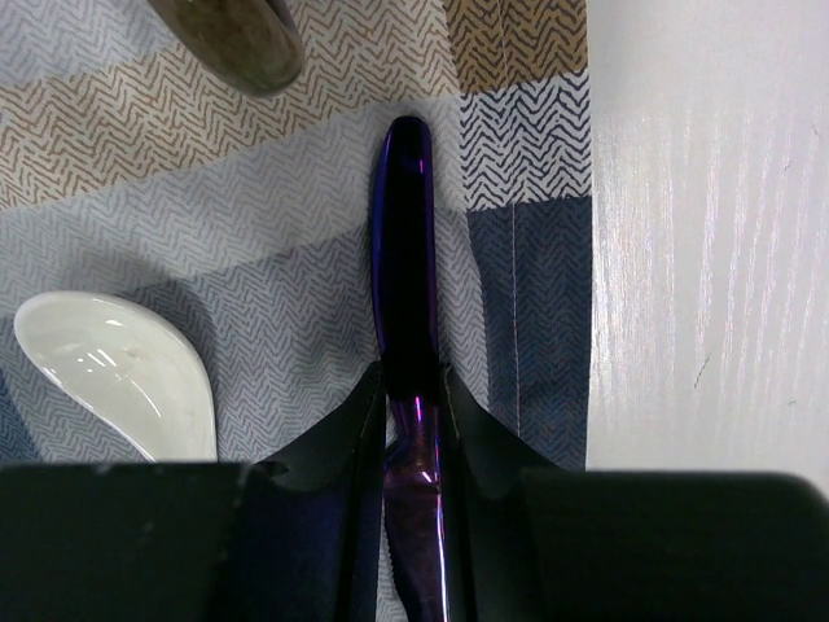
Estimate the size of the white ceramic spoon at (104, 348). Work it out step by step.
Real span ≈ 5.7 cm
Opposite edges: (39, 295), (214, 436)
Apparent span = √((214 - 39)² + (436 - 295)²) = 225 px
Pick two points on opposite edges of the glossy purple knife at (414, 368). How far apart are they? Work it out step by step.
Real span ≈ 1.5 cm
Opposite edges: (384, 370), (440, 368)
Apparent span = √((440 - 384)² + (370 - 368)²) = 56 px
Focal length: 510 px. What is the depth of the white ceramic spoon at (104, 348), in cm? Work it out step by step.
Depth = focal length × real span / apparent span = 510 × 5.7 / 225 = 12.9 cm
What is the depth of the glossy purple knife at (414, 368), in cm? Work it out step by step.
Depth = focal length × real span / apparent span = 510 × 1.5 / 56 = 13.7 cm
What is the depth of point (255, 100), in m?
0.117
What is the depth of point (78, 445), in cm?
15.1
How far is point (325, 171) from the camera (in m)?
0.121
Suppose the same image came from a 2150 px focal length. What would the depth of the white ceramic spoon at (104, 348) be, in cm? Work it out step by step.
Depth = focal length × real span / apparent span = 2150 × 5.7 / 225 = 54.5 cm
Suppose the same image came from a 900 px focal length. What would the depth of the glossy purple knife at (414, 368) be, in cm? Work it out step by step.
Depth = focal length × real span / apparent span = 900 × 1.5 / 56 = 24.1 cm
